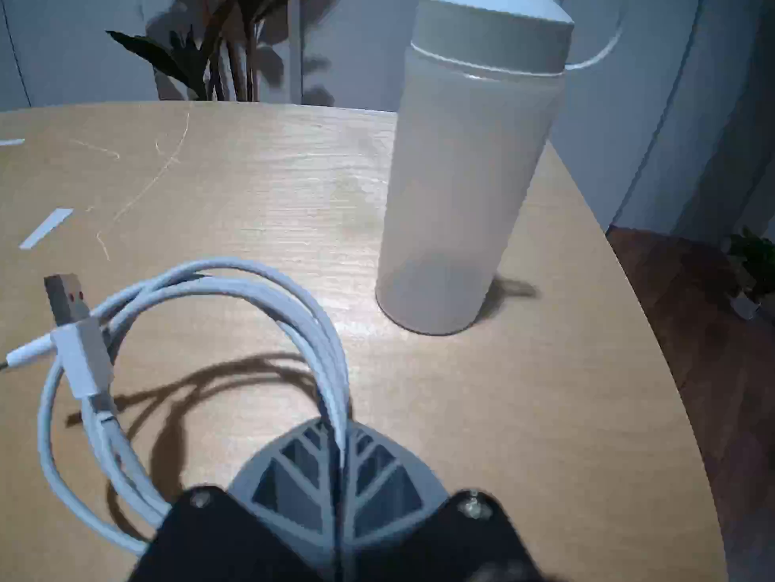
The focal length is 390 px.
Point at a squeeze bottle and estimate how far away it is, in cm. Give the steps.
Location: (466, 170)
Edge pixels: (398, 116), (546, 138)
Apparent size = √((546 − 398)² + (138 − 116)²) = 150 px
Actual size ≈ 4.7 cm
Depth = focal length × actual size / apparent size = 390 × 4.7 / 150 = 12.2 cm
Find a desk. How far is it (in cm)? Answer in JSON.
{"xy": [521, 419], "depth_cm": 14.6}
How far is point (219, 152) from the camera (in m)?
0.30
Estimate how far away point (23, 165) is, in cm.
29.5
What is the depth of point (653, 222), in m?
1.62
